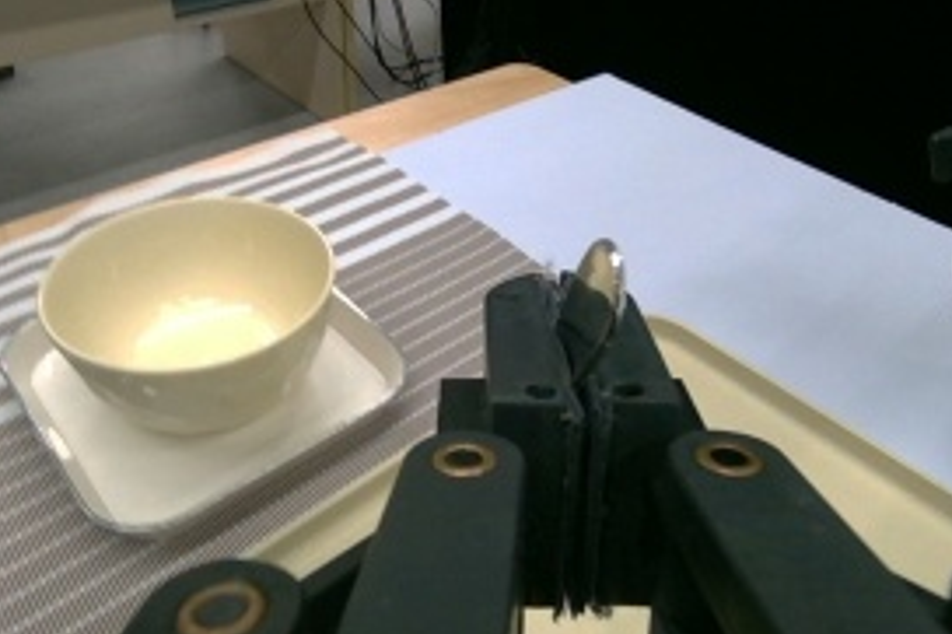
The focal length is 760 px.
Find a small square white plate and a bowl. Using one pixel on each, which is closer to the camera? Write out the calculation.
Small square white plate: pixel (145, 478), depth ≈ 31.9 cm
Bowl: pixel (187, 292), depth ≈ 37.2 cm
Compare the depths: 31.9 < 37.2
Closer: small square white plate
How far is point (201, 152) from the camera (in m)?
1.70
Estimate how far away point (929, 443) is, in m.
0.37
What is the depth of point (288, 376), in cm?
32.5
